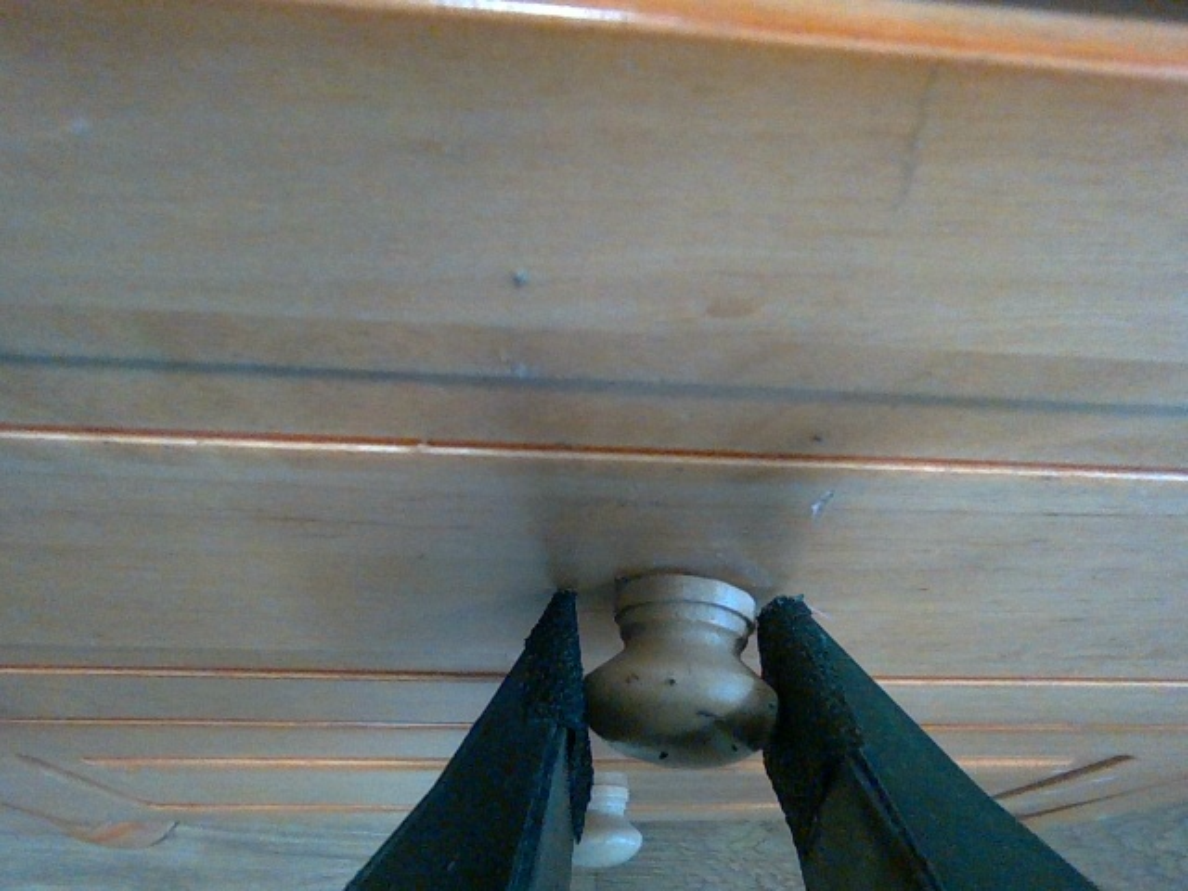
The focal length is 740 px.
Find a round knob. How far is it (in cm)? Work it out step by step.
Pixel: (674, 700)
Edges: (681, 576), (681, 765)
Span in pixels = 765 − 576 = 189 px
Actual span ≈ 2.1 cm
Distance from the camera = focal length × actual span ÷ span in pixels = 740 × 2.1 ÷ 189 = 8.2 cm
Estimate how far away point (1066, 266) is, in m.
0.05
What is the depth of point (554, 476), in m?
0.07
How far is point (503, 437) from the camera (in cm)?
6.5
